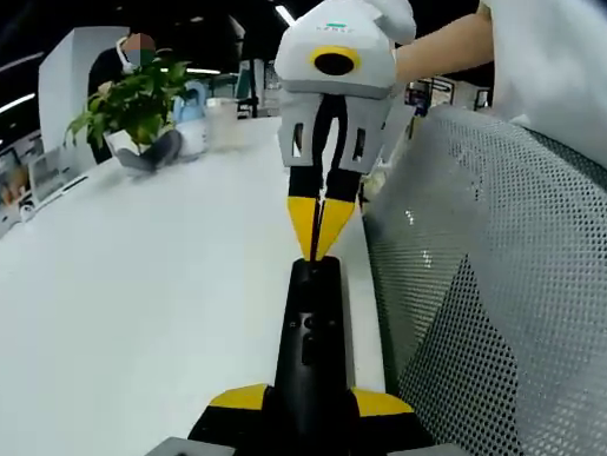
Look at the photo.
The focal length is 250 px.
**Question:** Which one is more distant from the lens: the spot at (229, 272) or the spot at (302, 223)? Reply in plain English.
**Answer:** The spot at (229, 272), by depth.

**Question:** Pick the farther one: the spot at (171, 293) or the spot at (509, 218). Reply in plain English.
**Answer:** The spot at (171, 293) sits farther back.

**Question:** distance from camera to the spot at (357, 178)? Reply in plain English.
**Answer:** Estimated at 16.9 centimetres.

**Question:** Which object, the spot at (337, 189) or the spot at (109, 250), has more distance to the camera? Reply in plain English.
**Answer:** The spot at (109, 250).

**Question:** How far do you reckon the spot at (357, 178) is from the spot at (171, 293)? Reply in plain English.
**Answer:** Just about 17.3 centimetres.

